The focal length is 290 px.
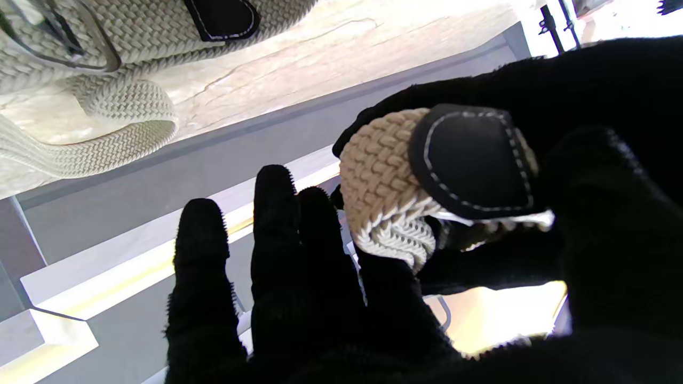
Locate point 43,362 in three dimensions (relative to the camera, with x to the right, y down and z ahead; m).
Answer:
(-0.291, 0.167, 0.278)

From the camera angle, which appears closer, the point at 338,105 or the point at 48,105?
the point at 48,105

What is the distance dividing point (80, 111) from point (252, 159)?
0.710ft

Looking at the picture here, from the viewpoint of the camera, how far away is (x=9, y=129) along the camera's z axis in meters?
0.187

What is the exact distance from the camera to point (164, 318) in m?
0.330

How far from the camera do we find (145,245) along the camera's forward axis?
0.343m

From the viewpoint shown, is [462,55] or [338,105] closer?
[338,105]

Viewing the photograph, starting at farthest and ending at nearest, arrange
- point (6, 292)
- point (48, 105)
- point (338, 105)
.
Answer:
point (338, 105)
point (6, 292)
point (48, 105)

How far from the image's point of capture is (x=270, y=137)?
448 millimetres

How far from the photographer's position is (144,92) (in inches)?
8.61

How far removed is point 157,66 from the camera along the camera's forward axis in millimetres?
160

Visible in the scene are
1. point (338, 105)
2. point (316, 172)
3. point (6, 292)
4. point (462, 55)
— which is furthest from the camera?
point (462, 55)

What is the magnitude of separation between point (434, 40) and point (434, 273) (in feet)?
1.583

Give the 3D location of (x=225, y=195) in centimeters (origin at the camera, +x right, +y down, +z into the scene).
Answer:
(-15.6, 0.5, 39.5)

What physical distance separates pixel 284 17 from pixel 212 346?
187mm

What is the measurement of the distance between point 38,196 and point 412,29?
0.491m

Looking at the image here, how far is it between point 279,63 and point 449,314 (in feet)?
1.539

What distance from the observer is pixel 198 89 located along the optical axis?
0.277 meters

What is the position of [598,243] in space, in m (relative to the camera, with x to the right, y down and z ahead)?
(0.046, 0.009, 0.051)

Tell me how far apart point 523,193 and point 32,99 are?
0.900ft

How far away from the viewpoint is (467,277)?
0.433 ft

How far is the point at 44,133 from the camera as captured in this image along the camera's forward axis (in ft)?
0.737

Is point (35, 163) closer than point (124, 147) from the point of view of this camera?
Yes
